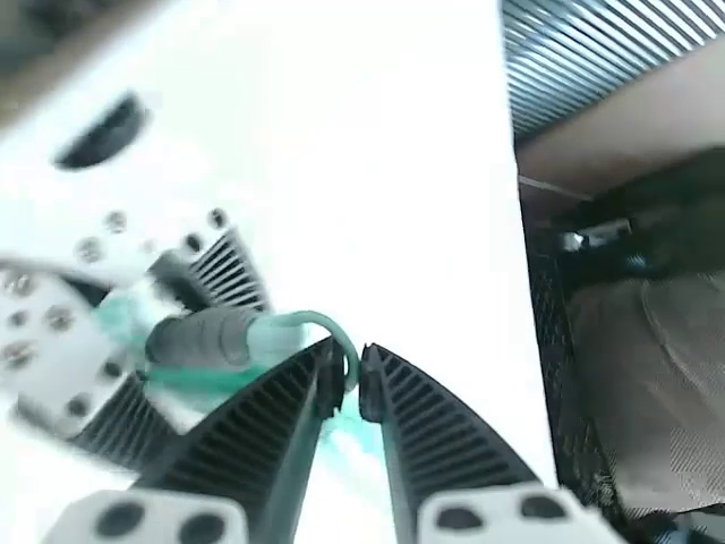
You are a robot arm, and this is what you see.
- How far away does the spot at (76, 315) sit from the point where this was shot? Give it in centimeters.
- approx. 14.9 centimeters
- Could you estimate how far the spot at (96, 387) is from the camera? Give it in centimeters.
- approx. 14.5 centimeters
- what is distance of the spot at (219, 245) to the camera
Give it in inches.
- approx. 7.5 inches
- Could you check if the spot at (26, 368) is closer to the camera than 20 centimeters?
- yes
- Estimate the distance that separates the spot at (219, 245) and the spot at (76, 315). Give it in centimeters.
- approx. 5.5 centimeters
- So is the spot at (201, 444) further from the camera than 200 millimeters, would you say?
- no
